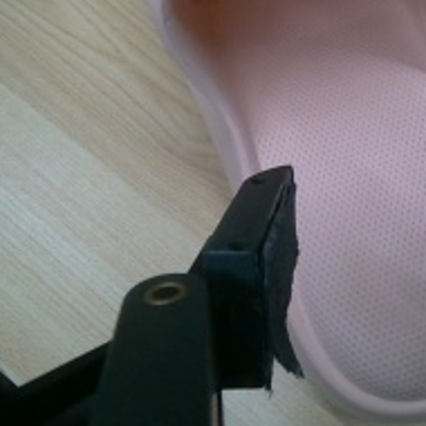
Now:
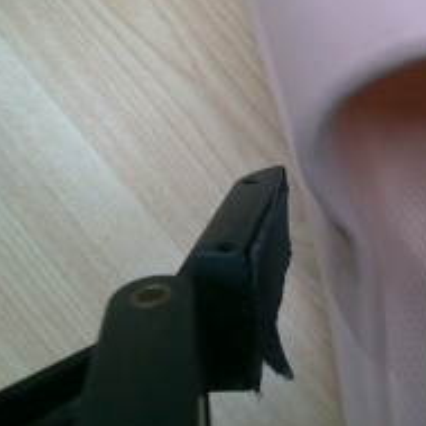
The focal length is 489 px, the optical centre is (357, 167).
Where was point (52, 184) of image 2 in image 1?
[21, 152]
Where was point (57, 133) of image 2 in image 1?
[20, 115]
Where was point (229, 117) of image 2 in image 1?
[147, 80]
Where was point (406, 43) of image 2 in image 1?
out of view
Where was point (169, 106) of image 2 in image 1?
[101, 81]
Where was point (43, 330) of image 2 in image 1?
[27, 259]
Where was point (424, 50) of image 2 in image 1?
out of view
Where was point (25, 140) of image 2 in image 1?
out of view
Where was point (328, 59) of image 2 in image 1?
out of view
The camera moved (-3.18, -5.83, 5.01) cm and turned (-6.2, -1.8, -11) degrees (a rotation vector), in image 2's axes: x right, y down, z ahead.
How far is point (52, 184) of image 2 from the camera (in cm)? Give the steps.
Match in image 1: (21, 152)
Lens distortion: small
Without the rotation = (21, 152) rotated by (6.2, 1.8, 11) degrees = (52, 37)
Shift in y = 37 − 184 = -147 px
Pixels from centre = 37 − 167 = -130 px
Depth = (focal length × move down − pixels from centre × move ahead) / shift = (489 × (-5.83) − (-130) × 5.01) / (-147) = (-2850.87 − (-651.3)) / (-147) = -2199.57 / (-147) = 15.0 cm
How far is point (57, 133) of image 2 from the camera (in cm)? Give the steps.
Match in image 1: (20, 115)
Lens distortion: small
Without the rotation = (20, 115) rotated by (6.2, 1.8, 11) degrees = (55, 0)
Shift in y = 0 − 133 = -133 px
Pixels from centre = 0 − 167 = -167 px
Depth = (focal length × move down − pixels from centre × move ahead) / shift = (489 × (-5.83) − (-167) × 5.01) / (-133) = (-2850.87 − (-836.67)) / (-133) = -2014.2 / (-133) = 15.1 cm
